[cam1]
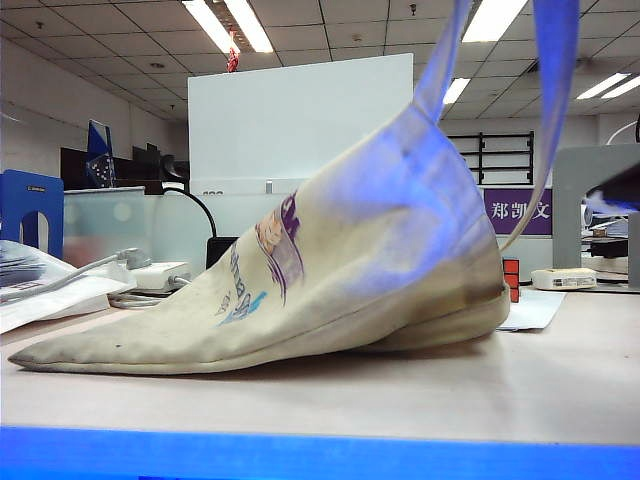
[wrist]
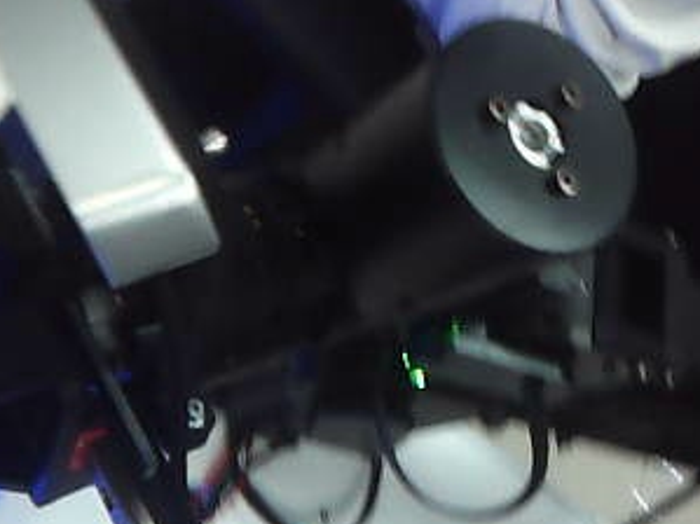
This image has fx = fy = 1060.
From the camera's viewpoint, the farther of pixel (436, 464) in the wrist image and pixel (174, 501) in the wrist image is pixel (436, 464) in the wrist image.
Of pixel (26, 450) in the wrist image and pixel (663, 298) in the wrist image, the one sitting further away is pixel (663, 298) in the wrist image.
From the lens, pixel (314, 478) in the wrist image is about 19 inches away.
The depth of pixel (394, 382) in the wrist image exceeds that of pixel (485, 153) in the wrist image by 4 inches.
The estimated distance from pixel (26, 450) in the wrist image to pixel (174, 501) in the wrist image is 2 inches.
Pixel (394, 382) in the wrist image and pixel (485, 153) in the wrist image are 5 inches apart.
